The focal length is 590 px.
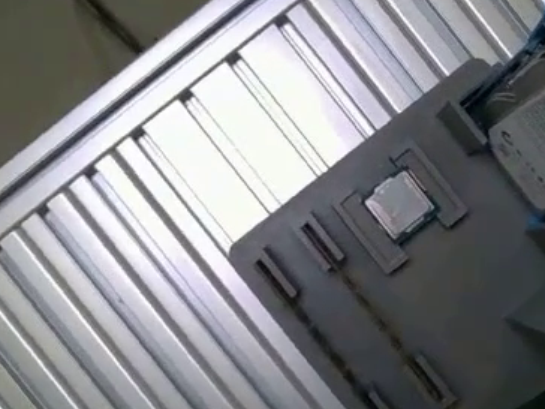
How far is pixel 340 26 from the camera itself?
0.39 m

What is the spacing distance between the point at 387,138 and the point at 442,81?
0.167ft

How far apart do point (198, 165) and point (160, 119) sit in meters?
0.04

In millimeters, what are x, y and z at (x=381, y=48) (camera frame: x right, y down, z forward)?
(70, -100, 384)

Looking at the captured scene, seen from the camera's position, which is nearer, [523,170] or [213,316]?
[523,170]

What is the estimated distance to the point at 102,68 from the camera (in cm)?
115.9

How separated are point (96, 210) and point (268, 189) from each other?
11.2 centimetres

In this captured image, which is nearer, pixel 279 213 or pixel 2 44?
pixel 279 213

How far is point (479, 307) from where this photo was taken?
1.176 feet

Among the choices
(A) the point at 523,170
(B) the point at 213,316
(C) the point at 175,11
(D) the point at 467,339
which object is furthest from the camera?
(C) the point at 175,11

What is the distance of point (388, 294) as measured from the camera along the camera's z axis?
0.36 metres

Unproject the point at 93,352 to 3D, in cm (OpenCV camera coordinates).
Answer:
(-11.6, 9.7, 39.0)

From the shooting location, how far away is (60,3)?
1.17 m

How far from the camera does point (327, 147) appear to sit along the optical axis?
0.38 m

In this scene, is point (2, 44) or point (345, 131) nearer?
point (345, 131)

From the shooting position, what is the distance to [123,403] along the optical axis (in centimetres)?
38.7

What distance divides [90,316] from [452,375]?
237 millimetres

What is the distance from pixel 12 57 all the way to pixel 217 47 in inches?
35.97

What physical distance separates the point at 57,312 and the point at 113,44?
86.1 cm

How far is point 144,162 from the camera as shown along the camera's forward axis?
1.291 feet

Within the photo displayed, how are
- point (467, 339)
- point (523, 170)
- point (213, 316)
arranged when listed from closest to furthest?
1. point (523, 170)
2. point (467, 339)
3. point (213, 316)

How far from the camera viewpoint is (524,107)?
0.926ft

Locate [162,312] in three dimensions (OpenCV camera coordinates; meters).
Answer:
(-0.071, 0.070, 0.388)
